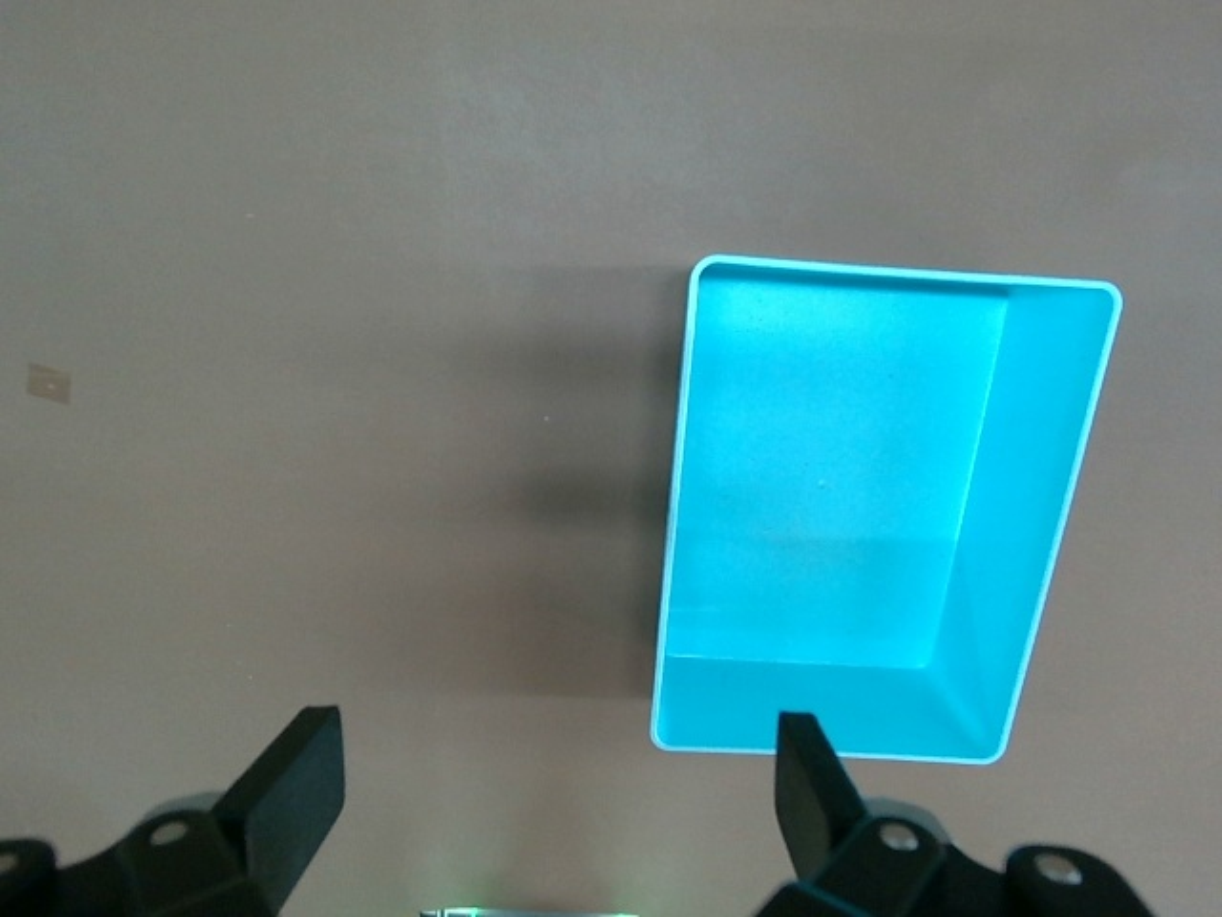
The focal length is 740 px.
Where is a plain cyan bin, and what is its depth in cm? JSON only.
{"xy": [884, 425], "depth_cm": 52.9}
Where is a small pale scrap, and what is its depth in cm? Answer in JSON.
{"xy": [48, 383], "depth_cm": 51.8}
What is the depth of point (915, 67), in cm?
46.1
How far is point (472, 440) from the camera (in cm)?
53.1
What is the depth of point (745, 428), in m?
0.529
